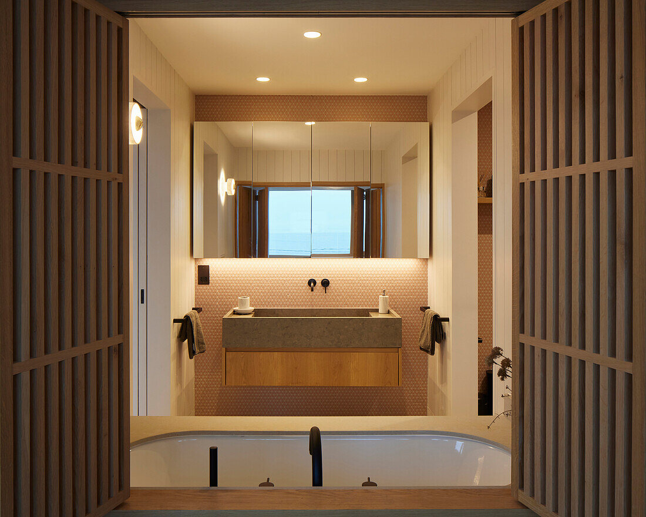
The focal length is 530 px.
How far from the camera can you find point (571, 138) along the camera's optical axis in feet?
4.53

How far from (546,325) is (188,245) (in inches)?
114

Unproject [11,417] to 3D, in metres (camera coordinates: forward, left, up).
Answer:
(1.21, 0.71, -0.36)

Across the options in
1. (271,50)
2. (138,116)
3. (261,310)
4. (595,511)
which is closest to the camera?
(595,511)

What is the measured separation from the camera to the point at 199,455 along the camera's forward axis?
77.1 inches

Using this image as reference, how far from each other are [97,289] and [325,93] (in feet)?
9.86

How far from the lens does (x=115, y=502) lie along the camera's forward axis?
1488 mm

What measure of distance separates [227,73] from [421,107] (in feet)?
5.02

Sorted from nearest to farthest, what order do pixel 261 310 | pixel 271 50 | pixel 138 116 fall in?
pixel 138 116
pixel 271 50
pixel 261 310

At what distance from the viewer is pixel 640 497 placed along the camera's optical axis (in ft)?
3.83

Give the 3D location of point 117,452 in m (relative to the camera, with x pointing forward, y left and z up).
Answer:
(1.50, 0.58, -0.55)

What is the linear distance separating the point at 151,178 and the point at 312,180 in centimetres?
123

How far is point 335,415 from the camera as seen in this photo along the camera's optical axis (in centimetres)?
414

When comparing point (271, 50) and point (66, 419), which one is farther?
point (271, 50)

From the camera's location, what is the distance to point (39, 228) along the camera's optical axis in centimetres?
128

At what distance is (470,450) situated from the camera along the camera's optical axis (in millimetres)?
1919

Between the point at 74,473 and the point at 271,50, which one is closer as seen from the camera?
the point at 74,473

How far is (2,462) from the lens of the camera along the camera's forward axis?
46.2 inches

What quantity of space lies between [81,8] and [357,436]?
5.41ft

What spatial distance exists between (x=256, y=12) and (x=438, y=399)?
9.75 feet

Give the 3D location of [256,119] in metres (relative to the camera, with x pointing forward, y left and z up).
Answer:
(4.13, 0.52, 1.08)

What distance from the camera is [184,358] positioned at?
3787 mm

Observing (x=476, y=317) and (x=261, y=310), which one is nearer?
(x=476, y=317)
